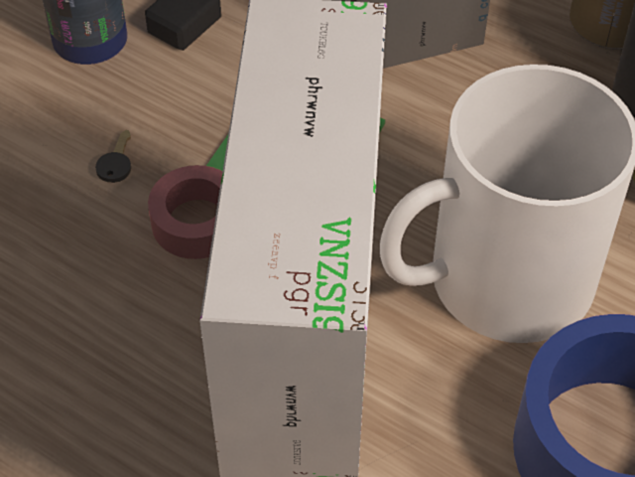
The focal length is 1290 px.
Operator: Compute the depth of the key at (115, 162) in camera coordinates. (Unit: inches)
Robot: It's 29.1 inches away.
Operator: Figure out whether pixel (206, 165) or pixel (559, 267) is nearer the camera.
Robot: The closer one is pixel (559, 267).
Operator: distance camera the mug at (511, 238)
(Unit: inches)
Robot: 23.8 inches.
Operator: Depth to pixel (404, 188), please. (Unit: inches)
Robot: Depth: 28.9 inches.
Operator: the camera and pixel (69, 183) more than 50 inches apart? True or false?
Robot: False.
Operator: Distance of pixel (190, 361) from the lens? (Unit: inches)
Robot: Looks like 26.2 inches.
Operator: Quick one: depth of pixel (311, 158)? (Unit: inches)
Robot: Its depth is about 19.2 inches.
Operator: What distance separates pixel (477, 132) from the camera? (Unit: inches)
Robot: Estimated at 25.8 inches.
